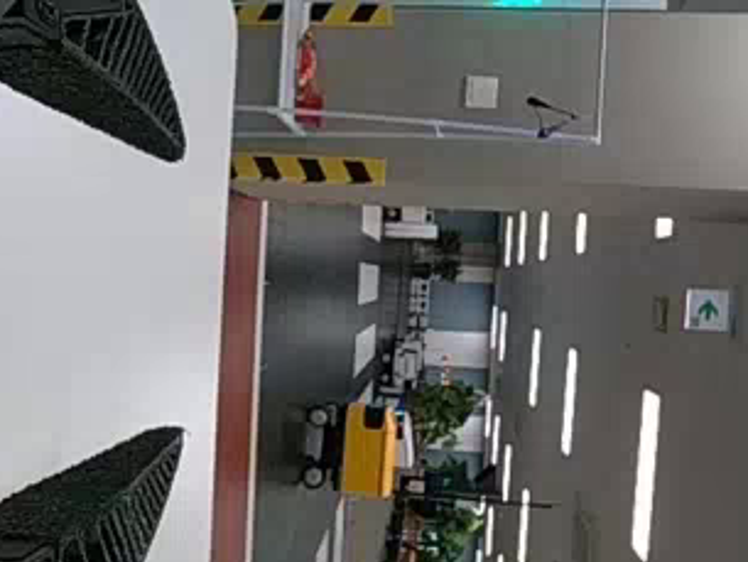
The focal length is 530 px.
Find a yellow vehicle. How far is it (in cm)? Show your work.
Pixel: (354, 430)
Opposite edges: (347, 493), (355, 402)
Size in the image = √((355 − 347)² + (493 − 402)²) = 91 px
Physical size ≈ 73.2 cm
Depth = focal length × physical size / size in the image = 530 × 73.2 / 91 = 426.3 cm
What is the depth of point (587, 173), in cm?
205.2
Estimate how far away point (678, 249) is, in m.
3.722
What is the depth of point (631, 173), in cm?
203.4
